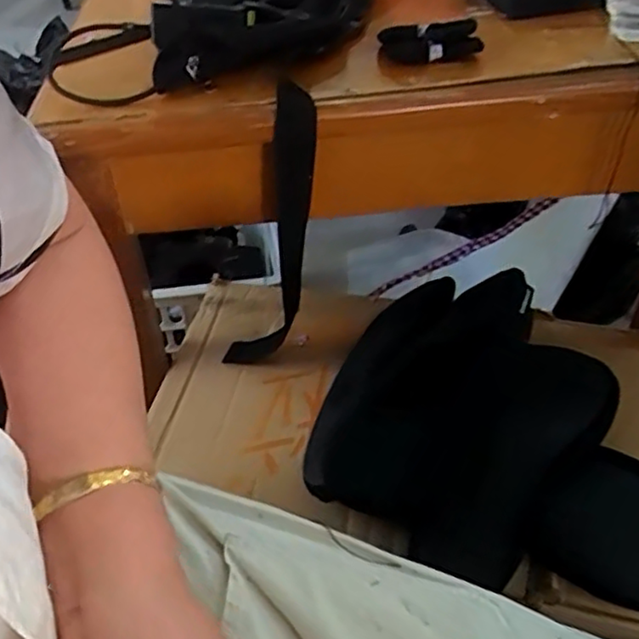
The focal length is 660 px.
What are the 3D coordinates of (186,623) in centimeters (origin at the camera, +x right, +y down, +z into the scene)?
(-5.2, 11.6, 25.4)

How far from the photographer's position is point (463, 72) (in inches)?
19.79

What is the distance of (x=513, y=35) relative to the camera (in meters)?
0.531

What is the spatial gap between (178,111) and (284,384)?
0.288 m

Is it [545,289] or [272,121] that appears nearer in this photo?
[272,121]

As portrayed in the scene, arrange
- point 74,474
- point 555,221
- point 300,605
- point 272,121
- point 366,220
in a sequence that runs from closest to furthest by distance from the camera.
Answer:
point 74,474, point 300,605, point 272,121, point 555,221, point 366,220

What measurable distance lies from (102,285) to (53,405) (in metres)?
0.070

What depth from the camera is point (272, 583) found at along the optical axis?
13.71 inches

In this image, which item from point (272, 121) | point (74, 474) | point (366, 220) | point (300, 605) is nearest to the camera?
point (74, 474)

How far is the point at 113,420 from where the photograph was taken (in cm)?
28.7

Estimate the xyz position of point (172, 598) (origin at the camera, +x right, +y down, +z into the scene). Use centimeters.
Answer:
(-5.8, 10.9, 25.7)

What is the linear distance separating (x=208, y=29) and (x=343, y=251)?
2.447 feet

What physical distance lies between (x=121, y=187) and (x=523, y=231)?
0.719 metres

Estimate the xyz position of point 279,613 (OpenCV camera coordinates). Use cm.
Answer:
(-2.2, 14.8, 33.8)

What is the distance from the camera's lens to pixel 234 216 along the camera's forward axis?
1.846 feet

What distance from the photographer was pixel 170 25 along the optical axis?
495mm

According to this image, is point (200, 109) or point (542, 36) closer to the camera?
point (200, 109)

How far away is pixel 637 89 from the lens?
1.668 ft

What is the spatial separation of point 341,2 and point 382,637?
456 mm

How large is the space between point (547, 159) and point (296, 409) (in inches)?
12.09

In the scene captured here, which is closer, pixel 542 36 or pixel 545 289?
pixel 542 36

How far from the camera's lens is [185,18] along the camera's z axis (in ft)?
1.591

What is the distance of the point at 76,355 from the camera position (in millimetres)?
294
